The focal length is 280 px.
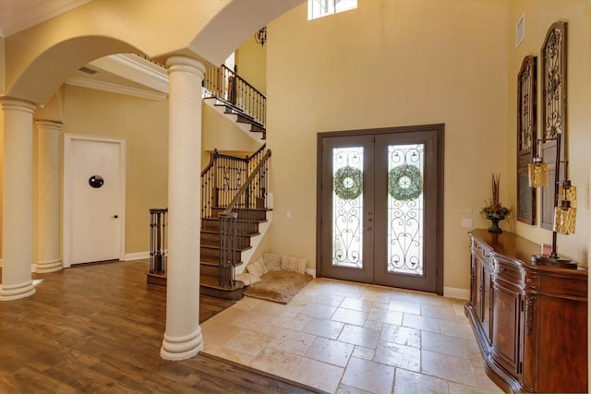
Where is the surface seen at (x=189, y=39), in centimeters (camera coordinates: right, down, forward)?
(-85, -127, 222)

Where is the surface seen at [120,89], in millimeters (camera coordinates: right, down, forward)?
(-3437, -2122, 5402)

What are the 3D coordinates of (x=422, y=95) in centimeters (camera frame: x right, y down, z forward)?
(188, -150, 406)

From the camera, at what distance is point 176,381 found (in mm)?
2100

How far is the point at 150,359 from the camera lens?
2.36m

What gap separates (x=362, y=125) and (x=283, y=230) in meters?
2.23

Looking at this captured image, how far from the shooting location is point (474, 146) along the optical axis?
3.82 m

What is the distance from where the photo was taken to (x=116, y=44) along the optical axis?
2766mm

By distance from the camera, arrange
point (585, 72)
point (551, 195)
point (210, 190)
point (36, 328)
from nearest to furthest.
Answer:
point (585, 72) < point (551, 195) < point (36, 328) < point (210, 190)

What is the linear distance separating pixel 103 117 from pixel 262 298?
4705mm

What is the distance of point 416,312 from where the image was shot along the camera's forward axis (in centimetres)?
341

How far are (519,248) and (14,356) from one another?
14.7 feet

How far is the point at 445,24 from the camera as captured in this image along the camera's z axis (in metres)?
3.93

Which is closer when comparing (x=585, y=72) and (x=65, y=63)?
(x=585, y=72)

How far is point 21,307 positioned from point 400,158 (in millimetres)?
5376

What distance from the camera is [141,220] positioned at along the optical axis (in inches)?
229

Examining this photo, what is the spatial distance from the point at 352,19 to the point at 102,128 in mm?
5024

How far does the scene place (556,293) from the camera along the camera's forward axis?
5.80 feet

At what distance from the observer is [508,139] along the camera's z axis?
11.9 ft

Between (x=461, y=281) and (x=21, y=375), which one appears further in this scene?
(x=461, y=281)

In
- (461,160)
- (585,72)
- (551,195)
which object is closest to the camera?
(585,72)

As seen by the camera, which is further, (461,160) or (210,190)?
(210,190)

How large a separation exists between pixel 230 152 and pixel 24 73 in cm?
463
